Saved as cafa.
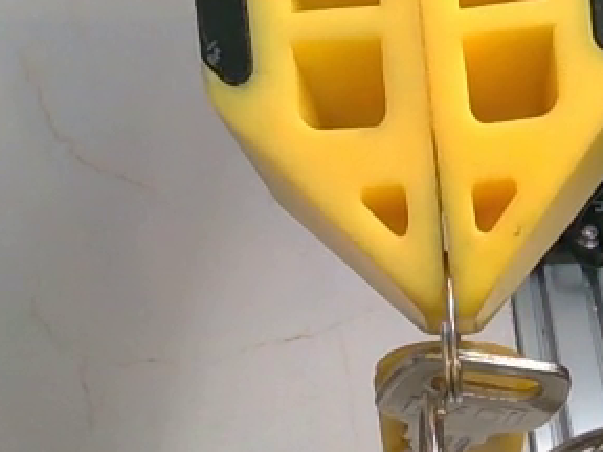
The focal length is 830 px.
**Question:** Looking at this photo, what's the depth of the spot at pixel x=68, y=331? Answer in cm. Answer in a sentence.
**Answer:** That's 47.0 cm.

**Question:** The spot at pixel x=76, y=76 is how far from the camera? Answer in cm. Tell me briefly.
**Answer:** 61.3 cm from the camera.

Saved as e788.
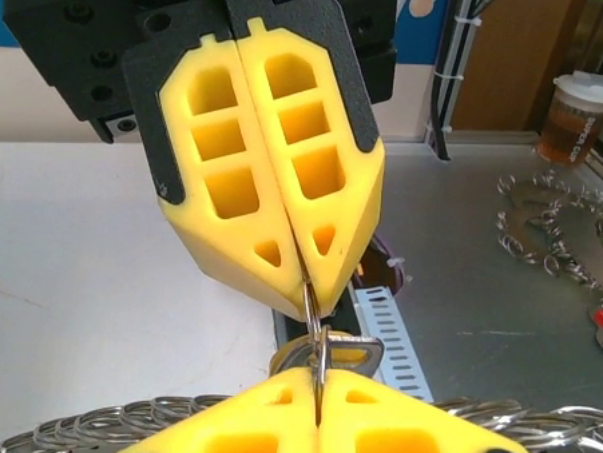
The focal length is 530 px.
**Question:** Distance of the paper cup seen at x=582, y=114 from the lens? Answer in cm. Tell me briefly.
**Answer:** Depth: 77.1 cm.

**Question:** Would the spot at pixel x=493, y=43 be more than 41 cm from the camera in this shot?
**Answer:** Yes.

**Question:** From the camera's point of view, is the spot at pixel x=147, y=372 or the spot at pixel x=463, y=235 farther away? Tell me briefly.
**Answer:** the spot at pixel x=463, y=235

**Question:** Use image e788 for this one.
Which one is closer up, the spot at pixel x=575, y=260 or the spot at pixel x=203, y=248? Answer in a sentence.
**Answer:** That would be the spot at pixel x=203, y=248.

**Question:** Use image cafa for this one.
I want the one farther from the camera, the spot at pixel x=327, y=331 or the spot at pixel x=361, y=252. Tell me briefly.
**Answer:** the spot at pixel x=327, y=331

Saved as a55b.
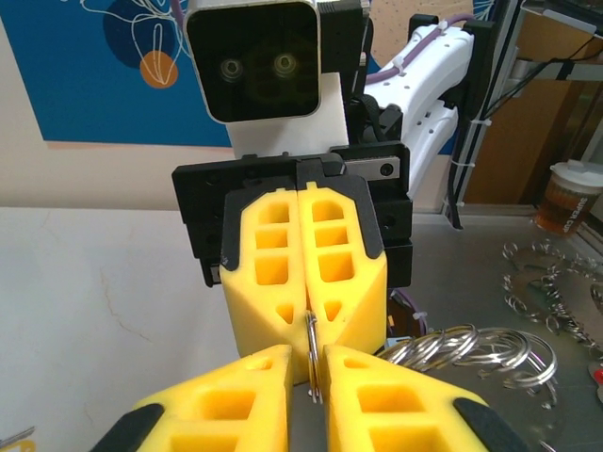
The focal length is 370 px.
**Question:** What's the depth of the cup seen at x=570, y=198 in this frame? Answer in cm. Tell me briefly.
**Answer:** 69.1 cm or so.

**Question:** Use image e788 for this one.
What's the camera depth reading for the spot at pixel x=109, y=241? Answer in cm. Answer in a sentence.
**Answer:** It's 59.1 cm away.

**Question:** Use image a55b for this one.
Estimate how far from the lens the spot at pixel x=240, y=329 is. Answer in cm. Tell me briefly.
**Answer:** About 10.9 cm from the camera.

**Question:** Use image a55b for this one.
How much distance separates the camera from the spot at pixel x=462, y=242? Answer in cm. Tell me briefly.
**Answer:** Depth: 69.7 cm.

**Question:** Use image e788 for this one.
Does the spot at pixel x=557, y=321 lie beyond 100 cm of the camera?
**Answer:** No.

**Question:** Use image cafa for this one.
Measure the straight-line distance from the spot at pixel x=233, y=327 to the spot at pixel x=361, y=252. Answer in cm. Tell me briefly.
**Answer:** About 37.0 cm, straight-line.

